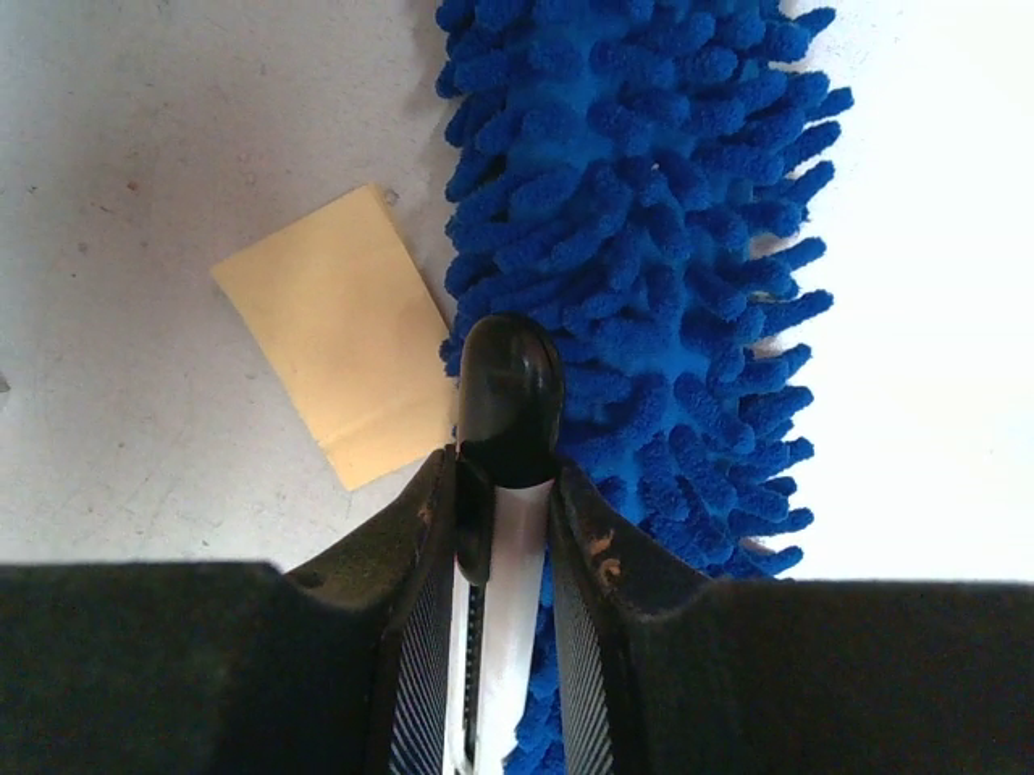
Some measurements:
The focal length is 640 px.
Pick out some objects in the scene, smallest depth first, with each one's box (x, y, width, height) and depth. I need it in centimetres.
1. blue microfiber duster: [436, 0, 415, 773], 14.1 cm
2. yellow sticky note: [212, 186, 242, 303], 17.8 cm

